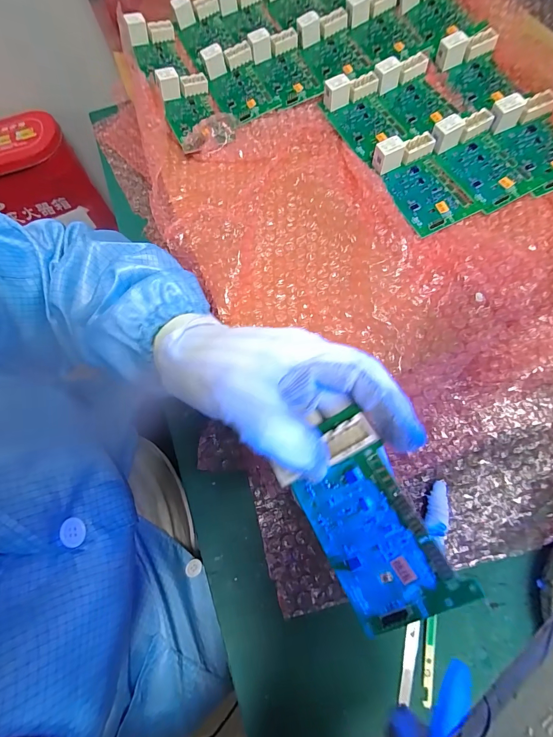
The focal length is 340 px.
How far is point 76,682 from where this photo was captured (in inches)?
7.98

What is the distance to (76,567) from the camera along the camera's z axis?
0.229 m

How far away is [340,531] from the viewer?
0.609ft

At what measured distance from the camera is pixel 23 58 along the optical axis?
0.759m

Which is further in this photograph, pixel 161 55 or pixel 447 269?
pixel 161 55

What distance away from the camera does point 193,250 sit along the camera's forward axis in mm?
285

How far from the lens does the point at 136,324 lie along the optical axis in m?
0.226

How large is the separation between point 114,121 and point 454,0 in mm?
419

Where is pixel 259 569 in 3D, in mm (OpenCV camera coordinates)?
(-15, 155, 265)

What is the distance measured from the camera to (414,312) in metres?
0.281

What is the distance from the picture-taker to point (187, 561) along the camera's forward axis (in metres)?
0.398

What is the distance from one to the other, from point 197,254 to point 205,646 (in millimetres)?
434

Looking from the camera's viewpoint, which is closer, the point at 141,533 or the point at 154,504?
the point at 141,533

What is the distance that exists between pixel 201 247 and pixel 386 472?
0.736 ft

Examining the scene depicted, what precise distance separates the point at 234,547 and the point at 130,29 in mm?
569

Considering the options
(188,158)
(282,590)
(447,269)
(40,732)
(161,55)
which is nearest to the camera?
(40,732)

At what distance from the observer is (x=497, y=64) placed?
35.8cm

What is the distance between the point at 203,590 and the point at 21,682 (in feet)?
0.836

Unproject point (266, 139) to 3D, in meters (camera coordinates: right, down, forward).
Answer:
(-0.012, -0.233, 0.337)

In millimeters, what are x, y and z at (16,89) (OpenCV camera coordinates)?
(-676, -723, 815)

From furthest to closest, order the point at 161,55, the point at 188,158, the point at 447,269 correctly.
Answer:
the point at 161,55 > the point at 188,158 > the point at 447,269

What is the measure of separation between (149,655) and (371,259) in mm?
445

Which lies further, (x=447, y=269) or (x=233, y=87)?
(x=233, y=87)
